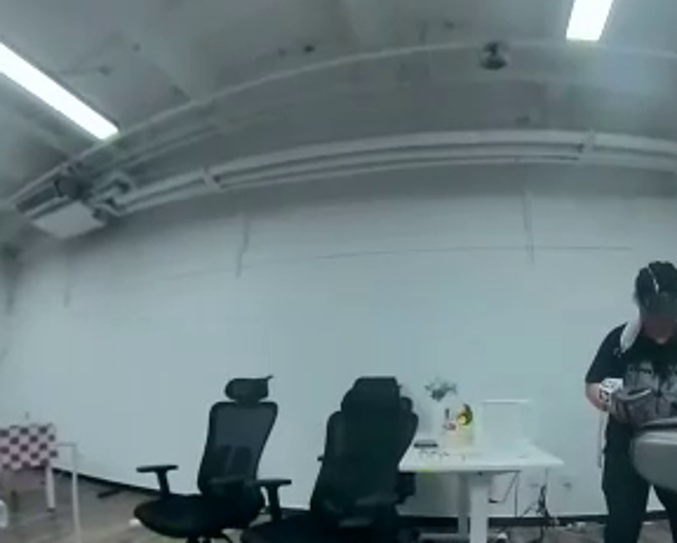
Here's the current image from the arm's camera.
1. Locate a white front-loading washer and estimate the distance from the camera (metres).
not in the image
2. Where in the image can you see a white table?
<473, 461>
